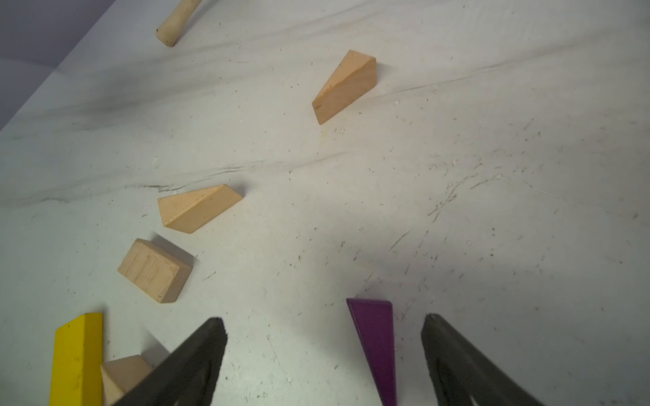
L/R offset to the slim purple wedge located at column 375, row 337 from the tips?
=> 30 mm right
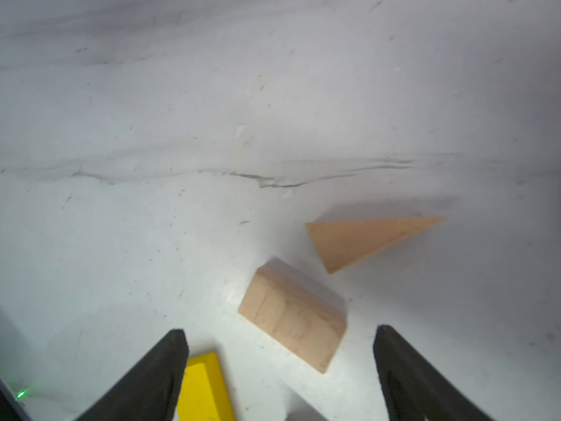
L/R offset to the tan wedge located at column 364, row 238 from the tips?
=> 42 mm right
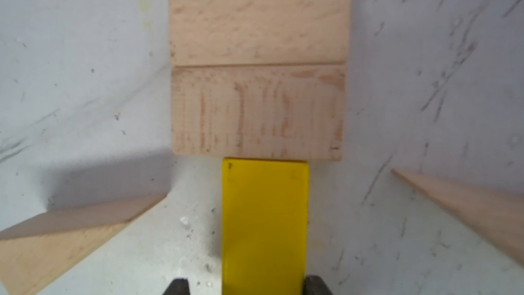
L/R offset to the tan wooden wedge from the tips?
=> 66 mm left
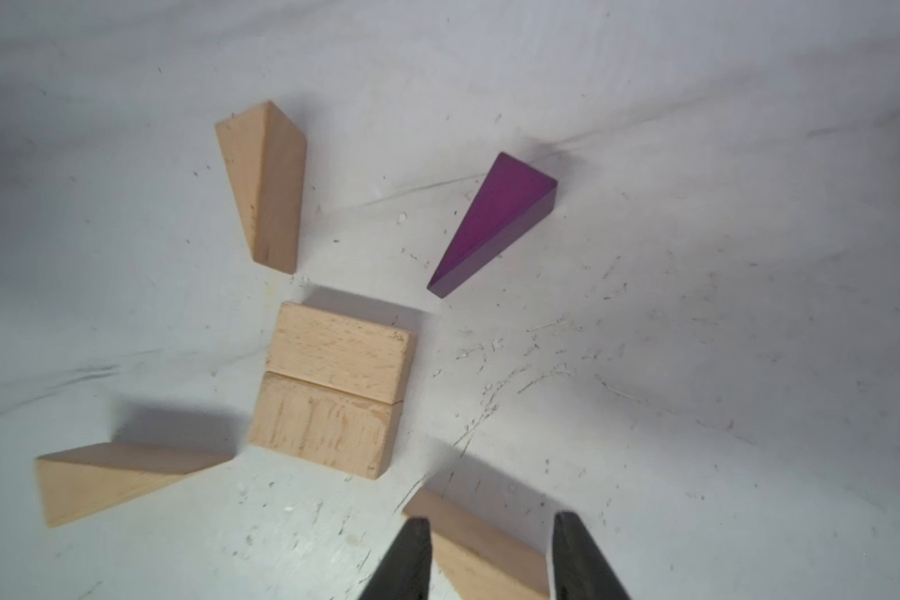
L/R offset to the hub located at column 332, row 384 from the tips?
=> 70 mm left
